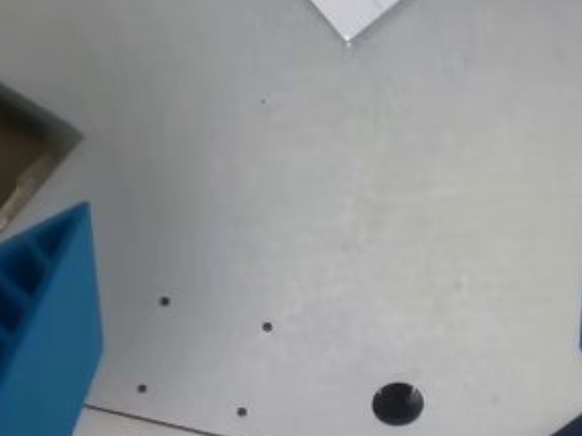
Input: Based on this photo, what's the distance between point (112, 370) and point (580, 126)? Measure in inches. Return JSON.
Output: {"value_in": 7.1}
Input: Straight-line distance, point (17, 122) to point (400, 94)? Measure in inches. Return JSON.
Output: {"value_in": 4.7}
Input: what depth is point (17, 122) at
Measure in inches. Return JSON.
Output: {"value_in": 15.3}
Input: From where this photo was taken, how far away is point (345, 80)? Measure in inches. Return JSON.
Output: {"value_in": 15.0}
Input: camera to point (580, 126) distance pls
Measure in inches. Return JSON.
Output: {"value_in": 15.1}
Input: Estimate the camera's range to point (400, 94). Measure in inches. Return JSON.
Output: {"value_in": 15.0}
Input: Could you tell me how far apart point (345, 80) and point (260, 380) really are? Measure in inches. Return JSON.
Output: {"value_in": 4.5}
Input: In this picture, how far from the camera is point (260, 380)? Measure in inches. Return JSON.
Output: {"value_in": 16.9}
